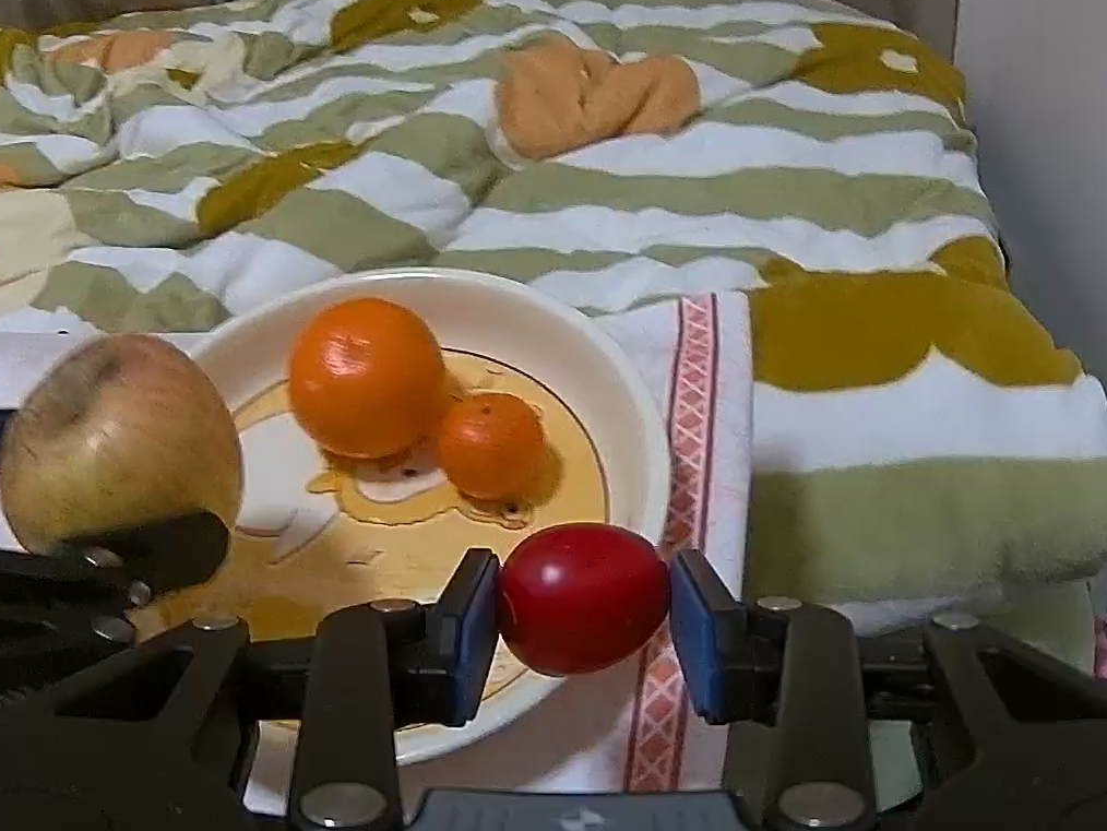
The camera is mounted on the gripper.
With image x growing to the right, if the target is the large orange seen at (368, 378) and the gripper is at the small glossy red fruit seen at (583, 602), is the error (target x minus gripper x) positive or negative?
negative
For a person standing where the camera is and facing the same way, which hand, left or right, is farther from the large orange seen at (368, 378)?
right
